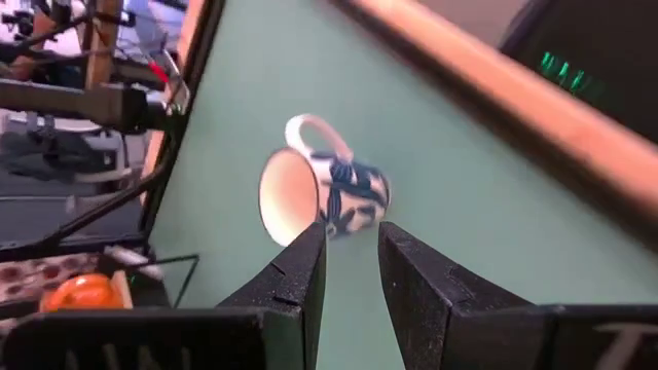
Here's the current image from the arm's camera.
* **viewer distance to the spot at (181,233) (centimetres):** 74.8
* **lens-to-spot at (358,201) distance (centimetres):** 29.1
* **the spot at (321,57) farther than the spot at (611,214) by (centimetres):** 21.2
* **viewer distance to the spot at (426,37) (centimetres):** 30.5
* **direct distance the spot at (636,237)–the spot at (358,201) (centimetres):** 18.7
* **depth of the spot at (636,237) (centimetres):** 20.4
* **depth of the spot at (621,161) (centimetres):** 20.7
